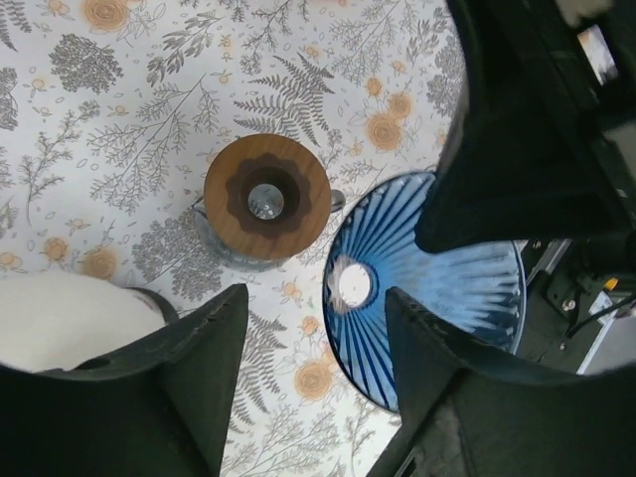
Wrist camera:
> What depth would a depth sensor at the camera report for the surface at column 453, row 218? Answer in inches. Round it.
The camera is 6 inches from the surface at column 453, row 218.
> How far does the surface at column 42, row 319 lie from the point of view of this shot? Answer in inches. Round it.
Depth: 6 inches.
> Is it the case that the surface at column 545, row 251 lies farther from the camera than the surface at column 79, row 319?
yes
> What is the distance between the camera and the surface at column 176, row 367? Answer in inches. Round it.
Depth: 3 inches.
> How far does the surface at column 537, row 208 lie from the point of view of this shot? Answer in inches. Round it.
Estimated at 5 inches.
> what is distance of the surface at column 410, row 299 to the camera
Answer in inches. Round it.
Approximately 5 inches.
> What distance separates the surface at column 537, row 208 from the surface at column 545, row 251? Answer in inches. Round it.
Looks like 18 inches.
